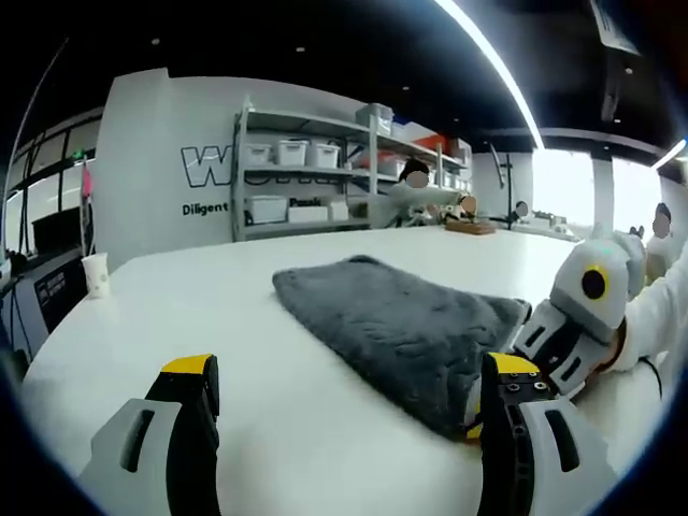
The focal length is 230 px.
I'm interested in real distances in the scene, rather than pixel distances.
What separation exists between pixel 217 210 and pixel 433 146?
4444 mm

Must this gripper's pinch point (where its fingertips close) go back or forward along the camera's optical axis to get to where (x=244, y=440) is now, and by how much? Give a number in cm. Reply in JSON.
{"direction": "back", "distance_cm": 2.2}

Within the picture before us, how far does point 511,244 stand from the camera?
0.867 metres

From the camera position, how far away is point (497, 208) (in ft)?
16.281

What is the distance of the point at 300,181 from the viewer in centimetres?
270.7

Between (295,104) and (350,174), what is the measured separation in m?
1.235

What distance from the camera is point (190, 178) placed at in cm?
189.8

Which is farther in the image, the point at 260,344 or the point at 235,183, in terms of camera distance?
the point at 235,183

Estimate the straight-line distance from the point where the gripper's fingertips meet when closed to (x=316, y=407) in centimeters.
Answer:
6.5

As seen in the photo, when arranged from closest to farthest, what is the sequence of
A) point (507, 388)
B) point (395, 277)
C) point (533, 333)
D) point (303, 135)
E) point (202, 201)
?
point (507, 388), point (533, 333), point (395, 277), point (202, 201), point (303, 135)

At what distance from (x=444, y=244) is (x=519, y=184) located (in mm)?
6023

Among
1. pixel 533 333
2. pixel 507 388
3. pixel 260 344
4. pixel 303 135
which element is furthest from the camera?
pixel 303 135

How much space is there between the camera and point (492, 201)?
5.039 m

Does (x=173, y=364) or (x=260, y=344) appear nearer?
(x=173, y=364)

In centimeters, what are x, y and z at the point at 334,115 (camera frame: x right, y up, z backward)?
(-19.2, 202.2, -278.7)

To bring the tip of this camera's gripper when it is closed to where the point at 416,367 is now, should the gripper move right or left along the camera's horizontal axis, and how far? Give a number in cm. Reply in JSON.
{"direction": "right", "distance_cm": 5.3}

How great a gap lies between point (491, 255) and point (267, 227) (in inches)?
74.85

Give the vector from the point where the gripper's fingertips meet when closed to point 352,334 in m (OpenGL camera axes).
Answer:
(0.006, -0.023, -0.084)

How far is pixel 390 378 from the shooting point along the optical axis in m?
0.155

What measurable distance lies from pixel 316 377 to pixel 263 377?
46 millimetres

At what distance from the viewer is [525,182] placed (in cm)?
449.3

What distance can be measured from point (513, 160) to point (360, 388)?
6.943 m

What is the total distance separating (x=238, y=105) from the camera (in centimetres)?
200.2

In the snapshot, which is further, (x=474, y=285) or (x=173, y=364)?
(x=474, y=285)

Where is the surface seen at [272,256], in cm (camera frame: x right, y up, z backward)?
(-21.4, 0.5, -61.9)

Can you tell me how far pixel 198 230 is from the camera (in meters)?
2.073

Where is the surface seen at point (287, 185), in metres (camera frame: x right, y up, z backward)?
(-0.742, 0.886, -2.622)
